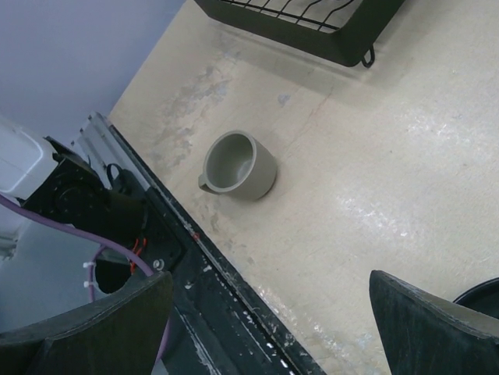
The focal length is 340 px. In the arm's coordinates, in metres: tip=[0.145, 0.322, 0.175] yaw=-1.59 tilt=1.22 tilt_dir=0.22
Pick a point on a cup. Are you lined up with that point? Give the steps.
Cup: pixel (241, 152)
Going straight down, the gripper lands at: (378, 304)
Error right in the image ≈ -0.118 m
Error up in the image ≈ 0.162 m
Image right, in the arm's axes = (cos(yaw), sin(yaw)) = (cos(-1.59), sin(-1.59)) = (-0.019, -1.000)
Image up, in the arm's axes = (-sin(yaw), cos(yaw)) = (1.000, -0.019)
Move = error right * image right + error up * image up = -0.118 * (-0.019, -1.000) + 0.162 * (1.000, -0.019) = (0.164, 0.115) m
New position = tip + move = (0.145, 0.322) + (0.164, 0.115) = (0.309, 0.437) m
Length of the move = sqrt(0.164^2 + 0.115^2) = 0.200 m
Lined up (within 0.02 m)? 0.200 >= 0.02, so no
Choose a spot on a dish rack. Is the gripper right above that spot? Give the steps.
Dish rack: pixel (339, 42)
Going straight down, the gripper lands at: (378, 304)
Error right in the image ≈ 0.014 m (as if seen from straight overhead; perspective puts the point's pixel left of the landing spot)
Error up in the image ≈ 0.218 m
Image right, in the arm's axes = (cos(yaw), sin(yaw)) = (cos(-1.59), sin(-1.59)) = (-0.019, -1.000)
Image up, in the arm's axes = (-sin(yaw), cos(yaw)) = (1.000, -0.019)
Move = error right * image right + error up * image up = 0.014 * (-0.019, -1.000) + 0.218 * (1.000, -0.019) = (0.218, -0.018) m
New position = tip + move = (0.145, 0.322) + (0.218, -0.018) = (0.363, 0.304) m
Length of the move = sqrt(0.218^2 + (-0.018)^2) = 0.219 m
Lined up (within 0.02 m)? 0.219 >= 0.02, so no
